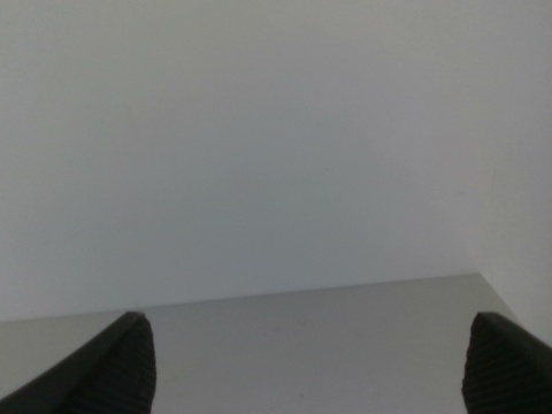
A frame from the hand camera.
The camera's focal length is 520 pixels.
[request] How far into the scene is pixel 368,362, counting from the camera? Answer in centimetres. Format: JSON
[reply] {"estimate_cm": 52.1}
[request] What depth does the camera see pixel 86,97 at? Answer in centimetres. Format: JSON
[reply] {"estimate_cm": 61.1}
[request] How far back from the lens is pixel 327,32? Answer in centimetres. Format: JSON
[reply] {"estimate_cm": 58.9}
